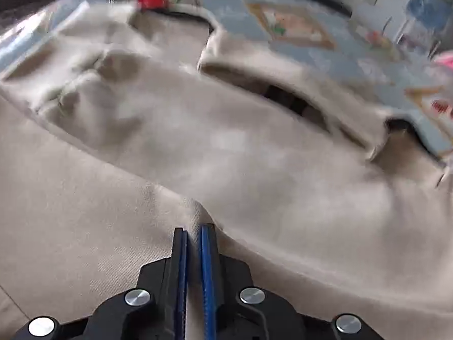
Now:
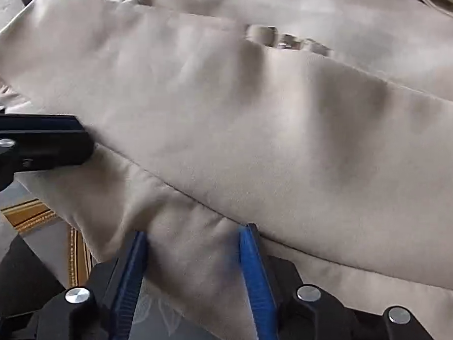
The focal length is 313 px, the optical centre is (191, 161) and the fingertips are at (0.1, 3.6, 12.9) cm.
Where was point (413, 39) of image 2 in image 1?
[317, 183]
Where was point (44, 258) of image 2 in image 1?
out of view
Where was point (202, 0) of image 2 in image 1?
[120, 120]
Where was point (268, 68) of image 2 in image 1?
[160, 212]
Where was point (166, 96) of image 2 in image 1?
[58, 232]
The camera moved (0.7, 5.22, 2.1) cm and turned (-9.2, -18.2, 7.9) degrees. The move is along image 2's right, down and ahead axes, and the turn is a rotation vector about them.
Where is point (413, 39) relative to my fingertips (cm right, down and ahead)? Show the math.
Same point in image 1: (317, 183)
Lens distortion: too large to triangulate
Depth by eye ≈ 16.8 cm
Right of the camera ≈ 15.7 cm
Down from the camera ≈ -8.6 cm
Offset = (right, down, depth) - fingertips = (15.7, -8.6, 16.8) - (0.1, 3.6, 12.9) = (15.6, -12.2, 3.9) cm
Would the fingertips close on that exact spot? no
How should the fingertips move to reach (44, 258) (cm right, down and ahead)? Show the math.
Same point in image 1: out of view, so can't triangulate
Depth by eye ≈ 16.3 cm
Right of the camera ≈ -8.6 cm
Down from the camera ≈ 5.7 cm
Offset = (right, down, depth) - fingertips = (-8.6, 5.7, 16.3) - (0.1, 3.6, 12.9) = (-8.7, 2.1, 3.4) cm
Would the fingertips close on that exact spot? no
